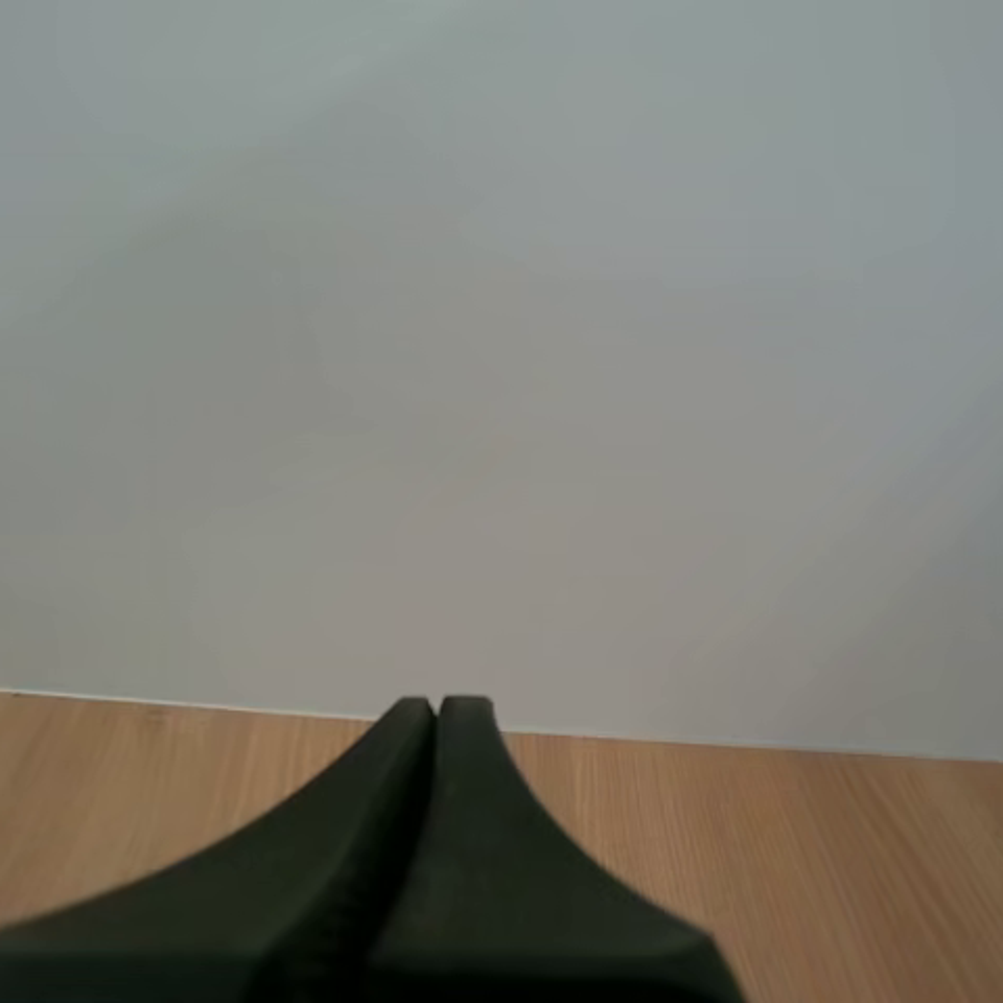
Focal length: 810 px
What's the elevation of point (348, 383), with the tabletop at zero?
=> 0.189 m
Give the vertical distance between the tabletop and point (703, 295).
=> 0.245 m
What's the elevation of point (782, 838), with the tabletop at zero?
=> 0.000 m
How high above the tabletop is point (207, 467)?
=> 0.143 m
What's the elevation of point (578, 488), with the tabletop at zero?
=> 0.152 m
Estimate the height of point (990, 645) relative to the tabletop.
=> 0.085 m
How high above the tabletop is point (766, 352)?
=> 0.225 m
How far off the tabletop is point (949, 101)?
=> 0.326 m
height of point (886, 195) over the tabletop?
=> 0.292 m
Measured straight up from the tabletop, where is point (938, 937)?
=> 0.000 m
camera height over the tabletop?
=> 0.331 m
